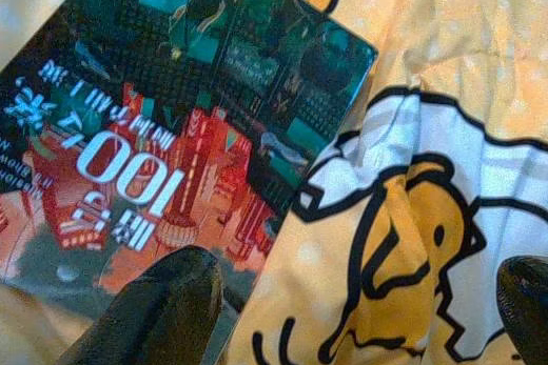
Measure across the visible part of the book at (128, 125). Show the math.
Physical size ~ 13.6 cm
Opposite edges: (10, 62), (287, 210)
Size in the image = sqrt((287 - 10)**2 + (210 - 62)**2) = 314 px
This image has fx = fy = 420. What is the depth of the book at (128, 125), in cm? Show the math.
Depth = focal length * physical size / size in the image = 420 * 13.6 / 314 = 18.2 cm
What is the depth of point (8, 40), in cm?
21.2
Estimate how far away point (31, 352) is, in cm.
18.4
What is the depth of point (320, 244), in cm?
19.3
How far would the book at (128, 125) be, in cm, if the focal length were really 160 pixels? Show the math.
Depth = focal length * physical size / size in the image = 160 * 13.6 / 314 = 6.9 cm
